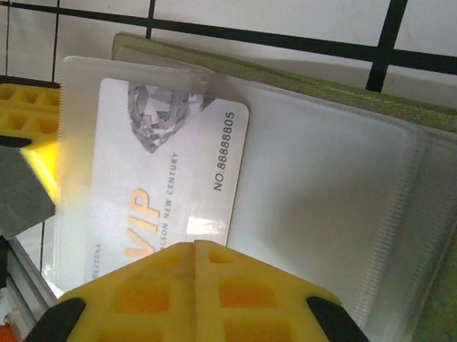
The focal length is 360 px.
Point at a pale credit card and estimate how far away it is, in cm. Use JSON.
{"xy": [169, 144], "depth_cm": 11.6}
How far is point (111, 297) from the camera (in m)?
0.065
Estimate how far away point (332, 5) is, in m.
0.098
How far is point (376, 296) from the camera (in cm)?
9.1
